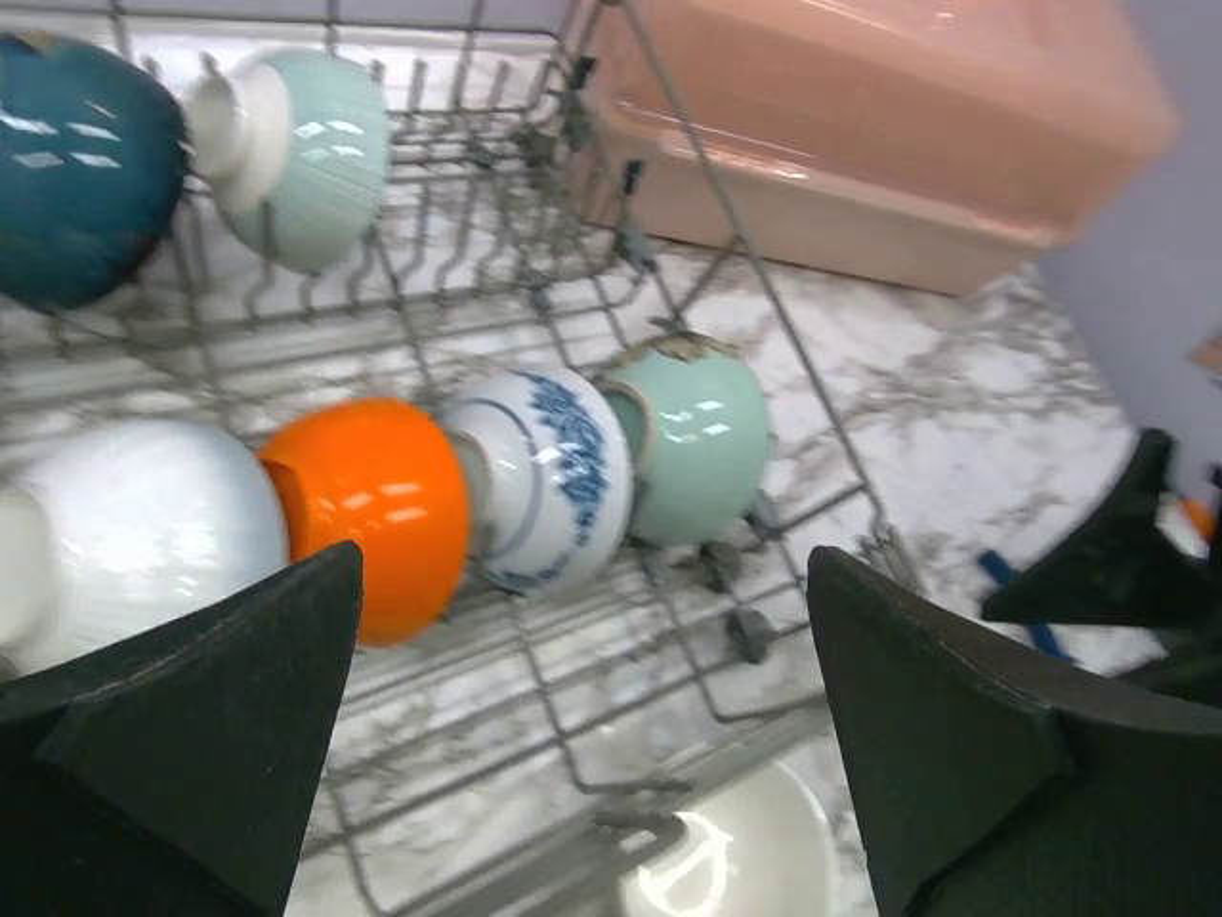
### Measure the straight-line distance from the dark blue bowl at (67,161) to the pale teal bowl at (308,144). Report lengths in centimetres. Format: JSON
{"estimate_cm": 9.4}

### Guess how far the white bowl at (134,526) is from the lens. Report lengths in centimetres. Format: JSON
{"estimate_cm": 25.2}

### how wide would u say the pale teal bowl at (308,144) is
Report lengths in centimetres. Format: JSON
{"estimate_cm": 8.9}

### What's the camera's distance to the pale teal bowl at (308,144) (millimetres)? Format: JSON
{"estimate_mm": 342}

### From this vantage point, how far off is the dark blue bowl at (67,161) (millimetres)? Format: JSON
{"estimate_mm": 294}

